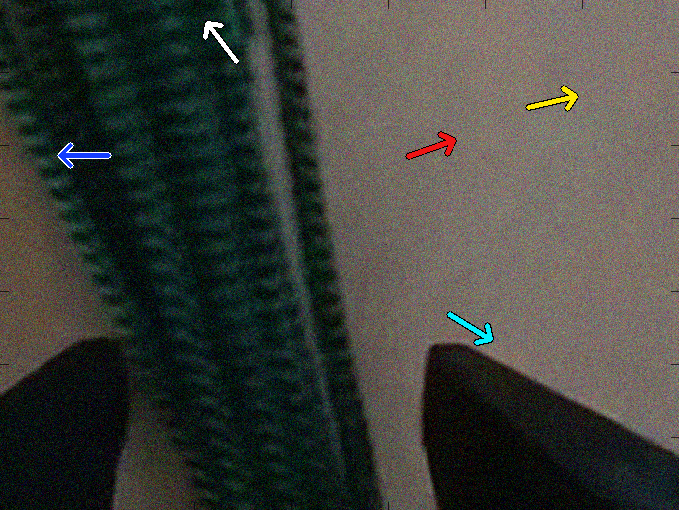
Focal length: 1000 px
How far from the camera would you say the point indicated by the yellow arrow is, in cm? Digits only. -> 13.4
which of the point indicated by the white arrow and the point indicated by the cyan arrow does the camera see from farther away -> point indicated by the cyan arrow
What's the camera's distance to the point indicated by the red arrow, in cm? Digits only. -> 12.7
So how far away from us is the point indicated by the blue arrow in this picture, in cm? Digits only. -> 10.2
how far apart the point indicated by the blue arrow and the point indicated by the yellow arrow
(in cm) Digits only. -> 6.8
